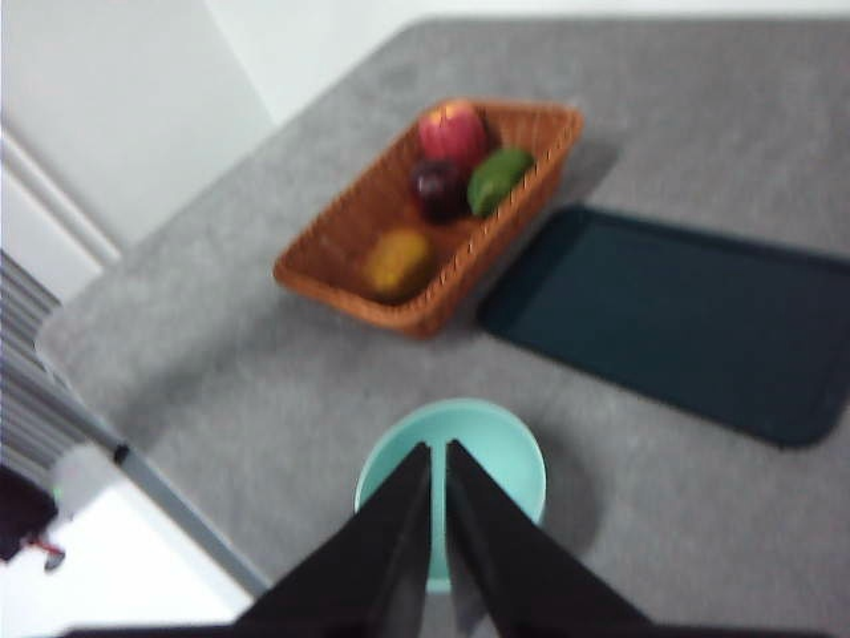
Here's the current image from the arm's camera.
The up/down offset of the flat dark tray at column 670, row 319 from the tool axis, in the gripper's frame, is 93 millimeters down.
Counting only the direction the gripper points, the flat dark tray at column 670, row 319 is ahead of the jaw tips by 316 millimeters.
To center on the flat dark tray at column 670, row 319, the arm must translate right.
